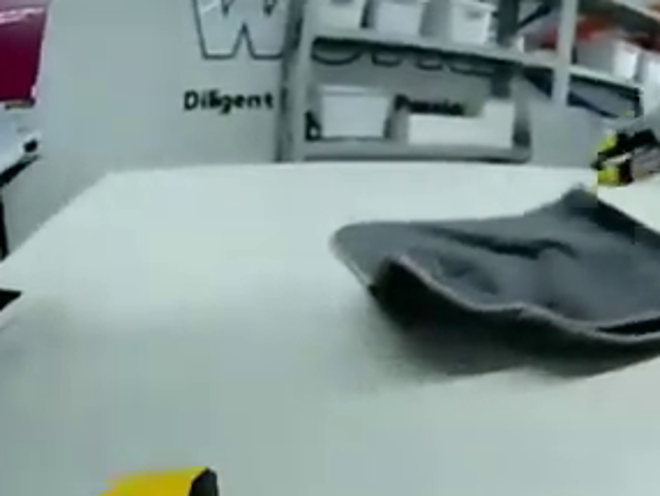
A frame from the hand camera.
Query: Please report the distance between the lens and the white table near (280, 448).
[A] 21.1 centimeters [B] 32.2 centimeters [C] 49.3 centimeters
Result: A
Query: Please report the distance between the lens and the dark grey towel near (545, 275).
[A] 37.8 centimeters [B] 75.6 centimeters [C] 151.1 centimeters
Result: A
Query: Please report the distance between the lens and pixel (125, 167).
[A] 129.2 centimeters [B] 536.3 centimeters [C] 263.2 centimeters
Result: C
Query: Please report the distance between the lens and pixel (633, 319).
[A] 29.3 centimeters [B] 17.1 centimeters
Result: A
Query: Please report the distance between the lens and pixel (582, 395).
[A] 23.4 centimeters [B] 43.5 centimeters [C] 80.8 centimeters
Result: A
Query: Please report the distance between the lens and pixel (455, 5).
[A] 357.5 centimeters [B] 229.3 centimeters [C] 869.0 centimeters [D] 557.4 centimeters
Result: B
